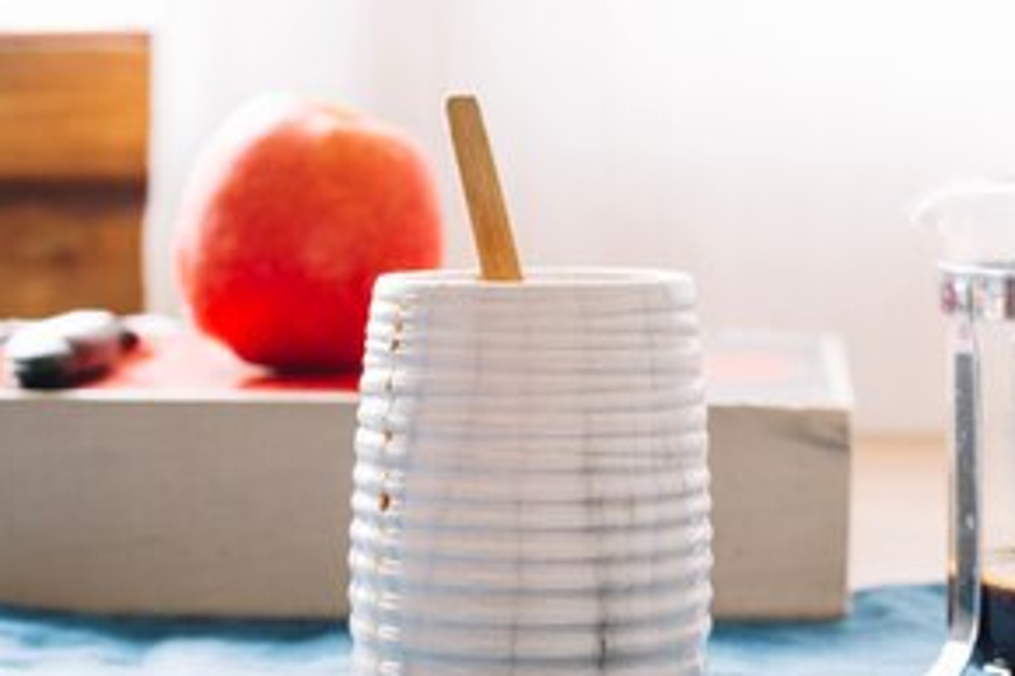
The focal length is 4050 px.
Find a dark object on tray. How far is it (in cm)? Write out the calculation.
Location: (68, 348)
Endpoints: (1, 362), (134, 330)
Size in pixels = sqrt((134 - 1)^2 + (362 - 330)^2) = 137 px
Real size ≈ 4.0 cm
Depth = focal length * real size / size in pixels = 4050 * 4.0 / 137 = 118.2 cm
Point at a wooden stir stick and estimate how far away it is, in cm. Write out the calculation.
Location: (481, 190)
Endpoints: (460, 96), (505, 281)
Size in pixels = sqrt((505 - 460)^2 + (281 - 96)^2) = 190 px
Real size ≈ 4.4 cm
Depth = focal length * real size / size in pixels = 4050 * 4.4 / 190 = 93.8 cm
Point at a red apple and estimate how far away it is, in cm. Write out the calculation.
Location: (302, 229)
Endpoints: (232, 348), (369, 120)
Size in pixels = sqrt((369 - 232)^2 + (348 - 120)^2) = 266 px
Real size ≈ 8.2 cm
Depth = focal length * real size / size in pixels = 4050 * 8.2 / 266 = 124.8 cm
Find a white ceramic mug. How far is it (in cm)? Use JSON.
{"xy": [533, 530], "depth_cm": 89.0}
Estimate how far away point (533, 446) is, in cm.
89.0
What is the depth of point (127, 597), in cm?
115.7
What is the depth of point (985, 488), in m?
1.03
